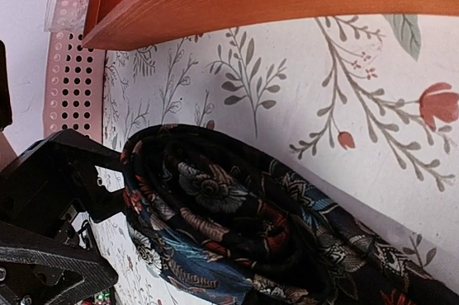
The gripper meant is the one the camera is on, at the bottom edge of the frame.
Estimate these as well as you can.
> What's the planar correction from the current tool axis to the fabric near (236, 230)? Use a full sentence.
For the TCP to aim directly at the fabric near (236, 230), the required in-plane correction is 0.9cm to the left and 2.5cm up.
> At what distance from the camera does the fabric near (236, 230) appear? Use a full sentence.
Relative to the camera, the fabric near (236, 230) sits at a depth of 9.2cm.
